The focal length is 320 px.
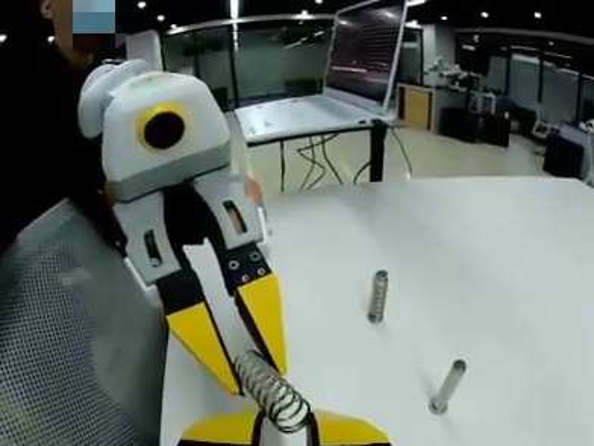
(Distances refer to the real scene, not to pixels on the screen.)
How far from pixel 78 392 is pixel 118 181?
0.164 metres

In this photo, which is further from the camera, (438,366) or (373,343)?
(373,343)

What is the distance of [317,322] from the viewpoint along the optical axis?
320mm

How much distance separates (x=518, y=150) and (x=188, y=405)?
565.7 centimetres

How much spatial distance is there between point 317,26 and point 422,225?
5977mm

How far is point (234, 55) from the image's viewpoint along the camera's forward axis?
531.3 cm

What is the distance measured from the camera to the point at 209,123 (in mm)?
171

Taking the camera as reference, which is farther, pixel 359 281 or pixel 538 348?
pixel 359 281

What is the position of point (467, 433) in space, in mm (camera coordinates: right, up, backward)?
(143, -162, -191)

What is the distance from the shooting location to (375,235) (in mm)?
472

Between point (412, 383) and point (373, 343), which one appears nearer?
point (412, 383)

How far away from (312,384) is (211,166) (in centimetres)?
19.6

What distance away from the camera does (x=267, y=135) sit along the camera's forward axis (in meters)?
0.507

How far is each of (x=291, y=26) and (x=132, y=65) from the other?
615.0 centimetres

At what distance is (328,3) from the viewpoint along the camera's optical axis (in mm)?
4985

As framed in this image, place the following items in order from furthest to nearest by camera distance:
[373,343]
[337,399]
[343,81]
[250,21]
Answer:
[250,21] → [343,81] → [373,343] → [337,399]

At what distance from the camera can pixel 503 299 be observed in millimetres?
329

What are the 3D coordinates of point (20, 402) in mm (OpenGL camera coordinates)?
(-181, -108, -124)

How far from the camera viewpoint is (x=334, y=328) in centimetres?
31.1

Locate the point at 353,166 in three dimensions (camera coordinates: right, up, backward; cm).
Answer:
(58.1, 59.1, -322.9)

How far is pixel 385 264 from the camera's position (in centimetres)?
40.6

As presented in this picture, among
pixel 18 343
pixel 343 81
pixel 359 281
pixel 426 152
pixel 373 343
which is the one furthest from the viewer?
pixel 426 152

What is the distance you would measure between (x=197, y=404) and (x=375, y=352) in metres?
0.171
